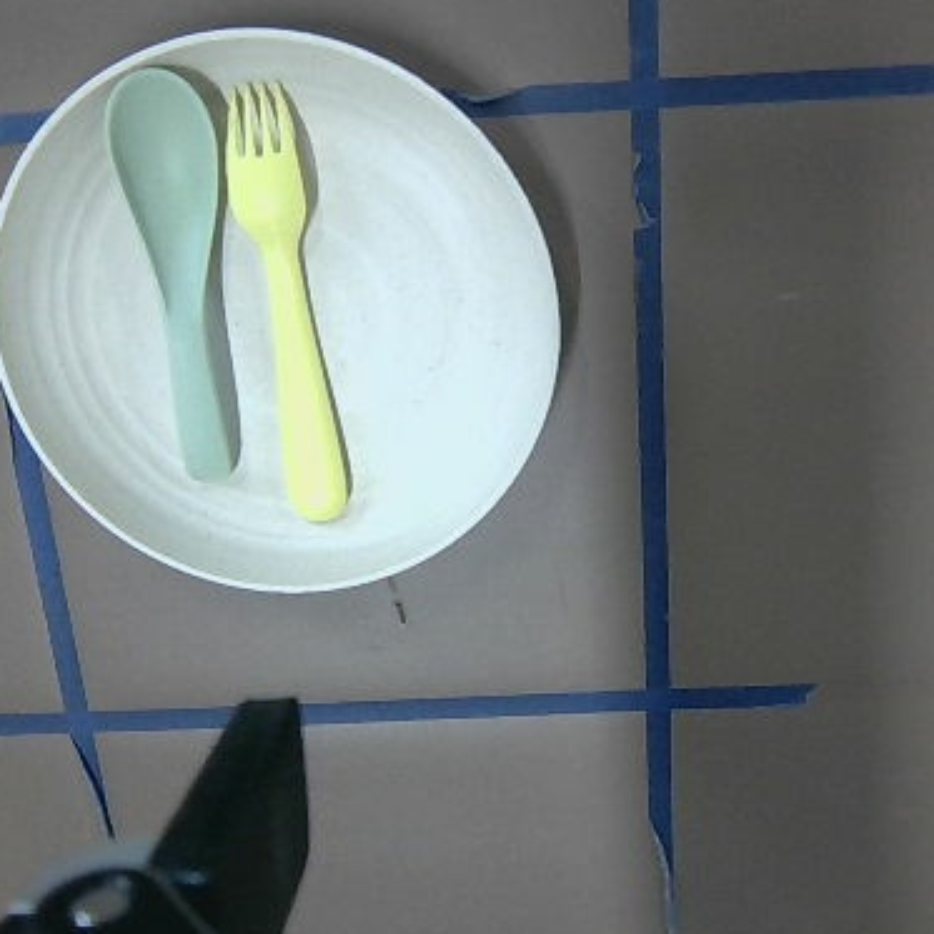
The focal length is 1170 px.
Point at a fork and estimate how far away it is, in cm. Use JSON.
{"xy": [266, 194], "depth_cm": 39.8}
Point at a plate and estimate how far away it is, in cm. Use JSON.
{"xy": [424, 244], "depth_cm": 41.7}
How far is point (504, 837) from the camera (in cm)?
49.4
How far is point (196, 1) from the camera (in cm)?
39.7
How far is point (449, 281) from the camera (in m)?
0.421
